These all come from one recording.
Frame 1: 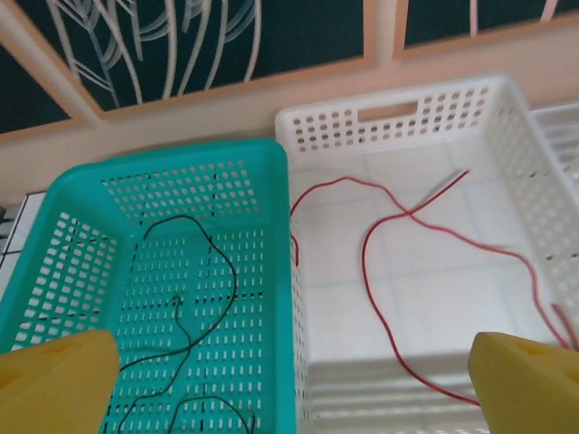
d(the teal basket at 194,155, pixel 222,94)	93 millimetres
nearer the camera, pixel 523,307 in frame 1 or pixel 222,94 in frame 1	Pixel 523,307 in frame 1
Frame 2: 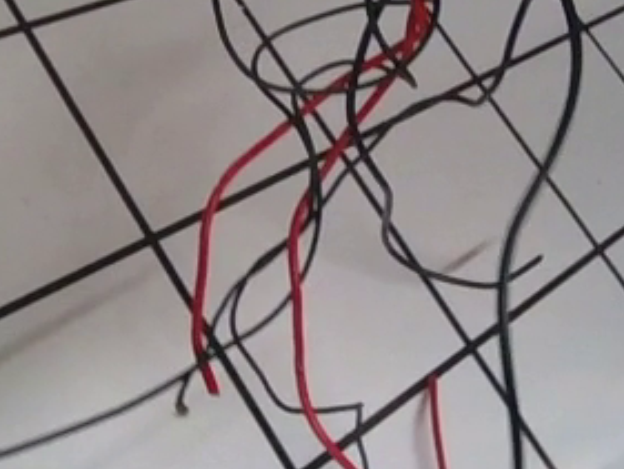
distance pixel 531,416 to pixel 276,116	163 millimetres
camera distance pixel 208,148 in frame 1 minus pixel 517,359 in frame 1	291 millimetres
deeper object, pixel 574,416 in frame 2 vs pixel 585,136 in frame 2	Pixel 585,136 in frame 2
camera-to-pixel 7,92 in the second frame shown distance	320 millimetres
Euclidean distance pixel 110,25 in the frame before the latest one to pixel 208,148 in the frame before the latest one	145 millimetres
